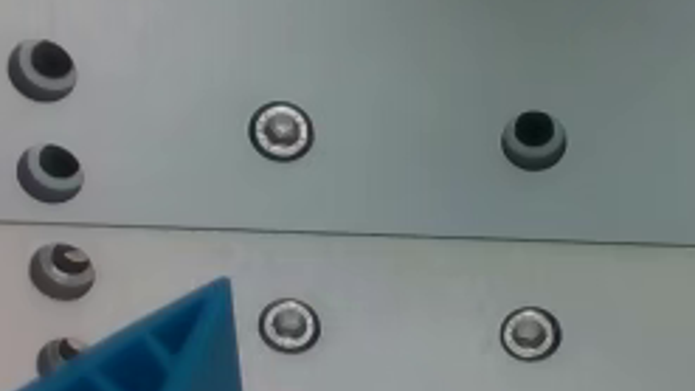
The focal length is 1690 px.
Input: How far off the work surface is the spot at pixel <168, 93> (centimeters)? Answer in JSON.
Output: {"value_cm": 0.0}
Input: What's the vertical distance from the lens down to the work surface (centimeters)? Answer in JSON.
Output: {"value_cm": 44.6}
